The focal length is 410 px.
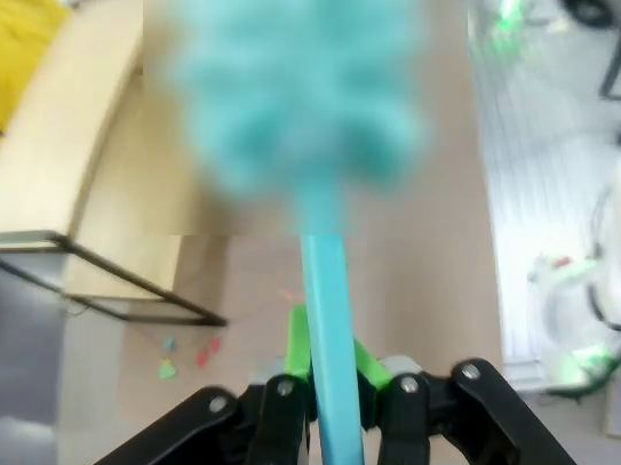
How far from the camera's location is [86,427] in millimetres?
1368

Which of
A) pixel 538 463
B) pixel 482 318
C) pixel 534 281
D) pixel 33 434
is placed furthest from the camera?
pixel 33 434

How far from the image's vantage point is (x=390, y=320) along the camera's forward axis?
561mm

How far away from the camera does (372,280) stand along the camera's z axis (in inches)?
23.22

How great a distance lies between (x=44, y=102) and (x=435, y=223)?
56.9cm

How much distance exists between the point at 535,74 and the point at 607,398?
41.85 inches

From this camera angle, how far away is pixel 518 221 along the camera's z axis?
2.332ft

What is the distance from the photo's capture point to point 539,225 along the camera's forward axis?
696mm

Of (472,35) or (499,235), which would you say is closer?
(499,235)

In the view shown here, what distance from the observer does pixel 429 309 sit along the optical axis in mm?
552

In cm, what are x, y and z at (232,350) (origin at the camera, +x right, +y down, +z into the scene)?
(-11.9, 17.9, 60.6)

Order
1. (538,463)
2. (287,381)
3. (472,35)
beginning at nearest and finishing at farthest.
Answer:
(538,463) < (287,381) < (472,35)

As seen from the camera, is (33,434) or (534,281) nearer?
(534,281)

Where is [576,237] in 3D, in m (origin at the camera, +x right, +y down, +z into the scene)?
(0.497, 0.007, 0.663)

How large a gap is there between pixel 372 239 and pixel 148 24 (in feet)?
1.43

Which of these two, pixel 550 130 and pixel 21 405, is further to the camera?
pixel 21 405

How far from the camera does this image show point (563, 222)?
2.241 ft

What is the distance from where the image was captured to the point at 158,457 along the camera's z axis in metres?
0.08

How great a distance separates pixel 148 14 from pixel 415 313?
54.2 centimetres

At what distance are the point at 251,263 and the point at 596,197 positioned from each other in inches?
26.29

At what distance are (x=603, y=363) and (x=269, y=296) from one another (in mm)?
561

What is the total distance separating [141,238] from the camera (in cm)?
54.4

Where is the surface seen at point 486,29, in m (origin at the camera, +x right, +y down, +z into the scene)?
(0.446, -0.522, 0.904)
